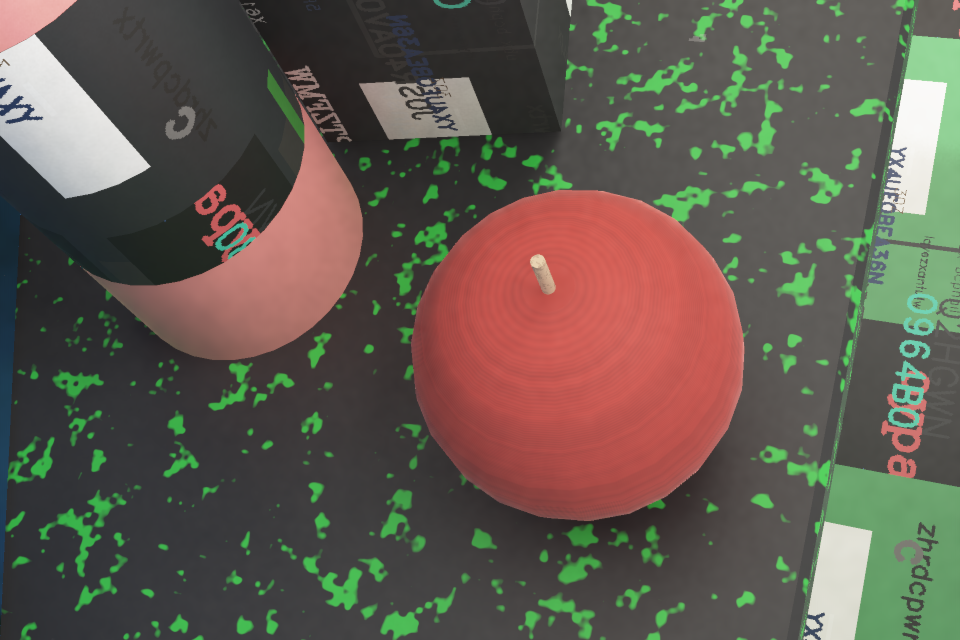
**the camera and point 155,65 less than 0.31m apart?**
yes

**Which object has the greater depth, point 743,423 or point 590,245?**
point 743,423

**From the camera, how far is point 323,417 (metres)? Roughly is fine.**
0.29

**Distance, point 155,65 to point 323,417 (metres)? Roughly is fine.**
0.10

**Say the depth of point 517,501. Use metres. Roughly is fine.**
0.23

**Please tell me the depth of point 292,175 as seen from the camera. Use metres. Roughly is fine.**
0.26

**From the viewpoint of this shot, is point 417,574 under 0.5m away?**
yes

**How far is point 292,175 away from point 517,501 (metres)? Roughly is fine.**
0.08

